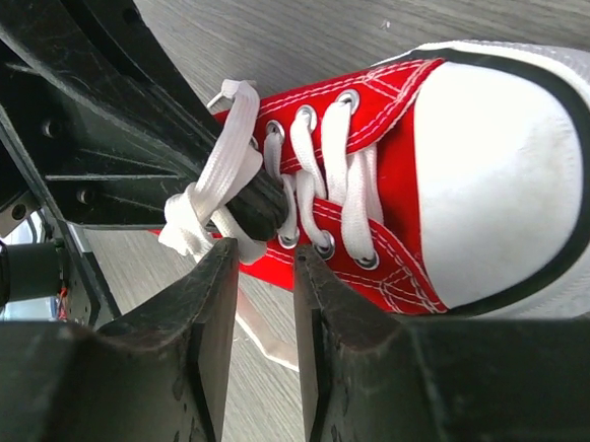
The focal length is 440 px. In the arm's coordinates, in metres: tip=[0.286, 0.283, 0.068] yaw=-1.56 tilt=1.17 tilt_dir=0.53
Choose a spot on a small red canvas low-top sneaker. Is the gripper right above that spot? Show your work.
Small red canvas low-top sneaker: at (483, 165)
Where the gripper would land: (366, 244)
Error right in the picture ≈ 0.071 m
Error up in the picture ≈ 0.022 m
Picture right, in the arm's axes = (cos(yaw), sin(yaw)) = (cos(-1.56), sin(-1.56)) = (0.011, -1.000)
Picture up, in the arm's axes = (-sin(yaw), cos(yaw)) = (1.000, 0.011)
Move = error right × picture right + error up × picture up = 0.071 × (0.011, -1.000) + 0.022 × (1.000, 0.011) = (0.023, -0.071) m
Goal = tip + move = (0.286, 0.283) + (0.023, -0.071) = (0.309, 0.212) m
Length of the move = √(0.023² + (-0.071)²) = 0.075 m
Lined up (within 0.02 m)? 0.075 ≥ 0.02, so no
